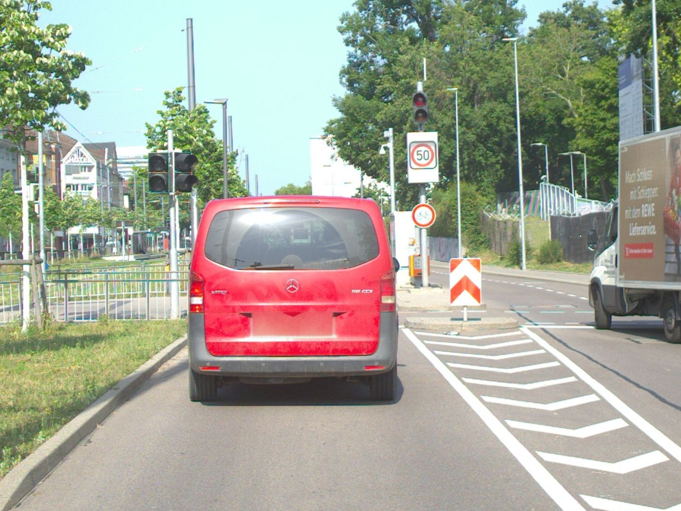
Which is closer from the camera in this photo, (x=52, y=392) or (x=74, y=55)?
(x=52, y=392)

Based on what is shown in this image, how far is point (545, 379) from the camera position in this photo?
57.0 feet

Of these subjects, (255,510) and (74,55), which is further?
(74,55)

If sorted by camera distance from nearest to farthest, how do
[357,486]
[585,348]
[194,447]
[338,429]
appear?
[357,486], [194,447], [338,429], [585,348]

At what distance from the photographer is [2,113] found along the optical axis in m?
25.7

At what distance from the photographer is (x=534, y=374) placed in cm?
1820

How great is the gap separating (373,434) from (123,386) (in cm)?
354

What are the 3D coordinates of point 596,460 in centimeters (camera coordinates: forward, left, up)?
(1139, -172, -137)

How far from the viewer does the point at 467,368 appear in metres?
19.1

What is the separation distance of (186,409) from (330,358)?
148cm

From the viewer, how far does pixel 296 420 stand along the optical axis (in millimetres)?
13835

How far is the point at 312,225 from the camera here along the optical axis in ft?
46.8

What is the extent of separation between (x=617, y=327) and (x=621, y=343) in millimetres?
3872

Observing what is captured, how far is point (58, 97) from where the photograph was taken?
26.2 metres

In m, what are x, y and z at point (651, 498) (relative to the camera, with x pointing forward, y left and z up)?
(9.68, -1.78, -1.38)

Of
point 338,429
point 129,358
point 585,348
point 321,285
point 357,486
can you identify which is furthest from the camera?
point 585,348

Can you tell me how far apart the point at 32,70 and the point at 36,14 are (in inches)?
34.6

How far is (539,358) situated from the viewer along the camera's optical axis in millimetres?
20311

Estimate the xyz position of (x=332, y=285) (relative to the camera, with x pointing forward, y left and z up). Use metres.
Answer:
(14.15, 0.07, -0.25)

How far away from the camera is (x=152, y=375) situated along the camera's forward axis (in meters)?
16.9

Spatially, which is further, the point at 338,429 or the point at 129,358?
the point at 129,358

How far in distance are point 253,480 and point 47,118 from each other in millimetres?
15998

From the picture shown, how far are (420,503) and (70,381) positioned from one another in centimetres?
750
